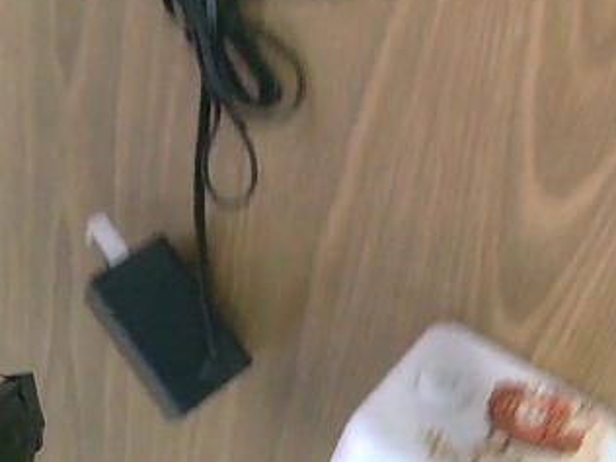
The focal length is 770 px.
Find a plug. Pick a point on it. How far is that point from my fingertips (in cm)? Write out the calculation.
Where the fingertips would meet: at (393, 424), depth ≈ 9.5 cm
Plug: at (145, 299), depth ≈ 22.2 cm
Ahead = object depth - fingertip depth = 22.2 - 9.5 = 12.7 cm
Right of the fingertips ≈ -7.1 cm
Down from the fingertips ≈ 0.9 cm
Total distance = √(ahead² + right² + down²) = √(12.7² + (-7.1)² + 0.9²) = 14.6 cm
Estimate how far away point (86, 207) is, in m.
0.263
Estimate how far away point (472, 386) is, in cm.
18.5
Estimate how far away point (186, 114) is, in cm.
23.2
